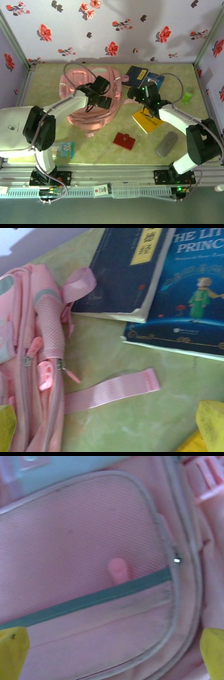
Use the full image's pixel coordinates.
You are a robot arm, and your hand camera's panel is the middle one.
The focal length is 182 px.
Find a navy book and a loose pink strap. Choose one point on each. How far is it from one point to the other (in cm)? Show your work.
Navy book: at (124, 269), depth ≈ 26.5 cm
Loose pink strap: at (109, 391), depth ≈ 21.9 cm
Offset across the image ≈ 16.7 cm
Depth offset = 26.5 - 21.9 = 4.6 cm
Total distance = √(offset across the image² + depth offset²) = √(16.7² + 4.6²) = 17.3 cm
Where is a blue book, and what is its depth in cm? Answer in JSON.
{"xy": [203, 298], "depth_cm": 20.3}
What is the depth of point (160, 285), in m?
0.236
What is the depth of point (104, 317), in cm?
25.9
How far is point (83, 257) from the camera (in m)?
0.339
